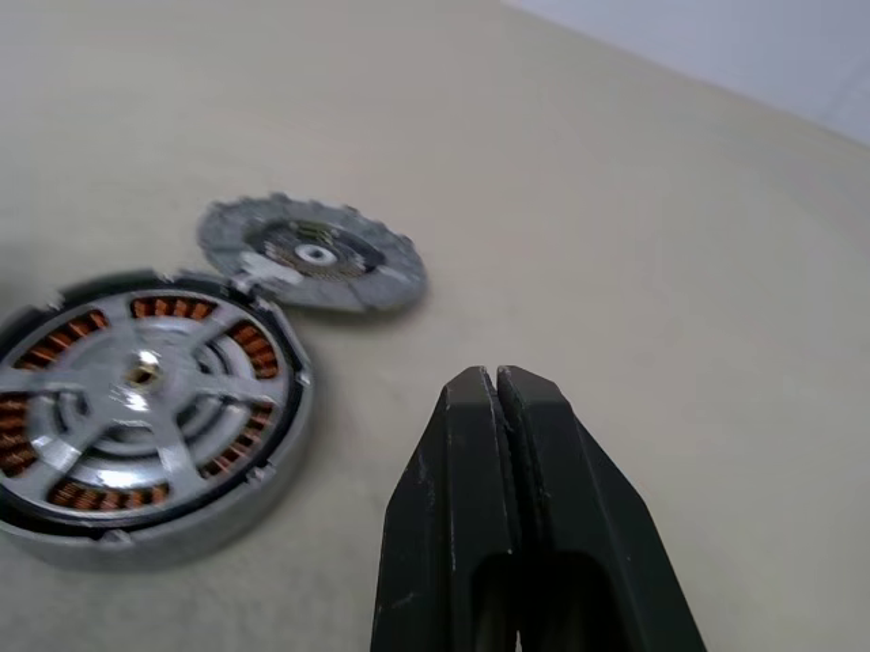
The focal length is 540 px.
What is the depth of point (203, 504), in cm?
13.7
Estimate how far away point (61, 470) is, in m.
0.131
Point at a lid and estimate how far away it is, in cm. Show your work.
Location: (313, 254)
Endpoints: (199, 234), (424, 275)
Size in the image = √((424 - 199)² + (275 - 234)²) = 229 px
True size ≈ 8.9 cm
Depth = focal length · true size / size in the image = 540 · 8.9 / 229 = 21.0 cm
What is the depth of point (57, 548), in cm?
12.5
